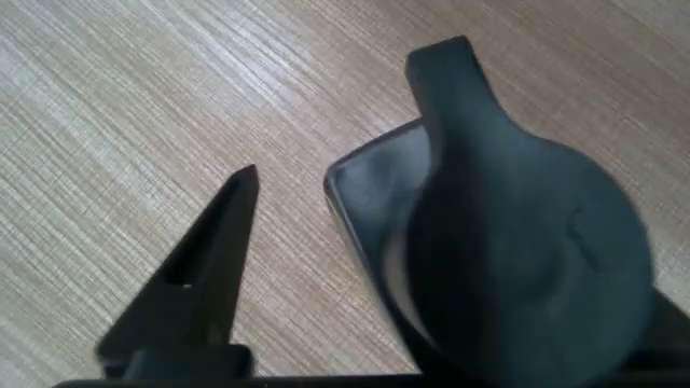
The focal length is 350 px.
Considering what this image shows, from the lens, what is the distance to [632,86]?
0.607ft

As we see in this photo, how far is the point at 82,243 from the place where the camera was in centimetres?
18.6

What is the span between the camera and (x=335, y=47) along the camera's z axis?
189 millimetres

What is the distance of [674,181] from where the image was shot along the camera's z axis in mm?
182

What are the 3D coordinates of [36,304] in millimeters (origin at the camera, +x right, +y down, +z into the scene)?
(-162, 60, 184)

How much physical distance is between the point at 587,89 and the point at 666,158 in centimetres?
5.5

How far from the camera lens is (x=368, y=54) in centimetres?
18.8

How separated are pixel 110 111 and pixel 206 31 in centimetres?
6.8

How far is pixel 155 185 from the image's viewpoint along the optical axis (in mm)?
187

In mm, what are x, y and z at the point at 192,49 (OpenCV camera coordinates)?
(-81, -77, 190)

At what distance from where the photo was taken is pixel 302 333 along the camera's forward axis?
0.590 feet

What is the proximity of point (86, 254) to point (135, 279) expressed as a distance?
1.17 inches

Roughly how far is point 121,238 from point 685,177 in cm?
29.8

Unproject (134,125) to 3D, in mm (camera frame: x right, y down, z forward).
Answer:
(-113, -35, 189)

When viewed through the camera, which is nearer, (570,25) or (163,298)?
(163,298)

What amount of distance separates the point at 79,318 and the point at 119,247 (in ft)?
0.138

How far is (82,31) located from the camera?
19.1 centimetres

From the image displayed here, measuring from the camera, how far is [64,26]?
0.192 m

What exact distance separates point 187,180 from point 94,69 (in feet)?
0.263

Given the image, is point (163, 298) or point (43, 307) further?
point (43, 307)
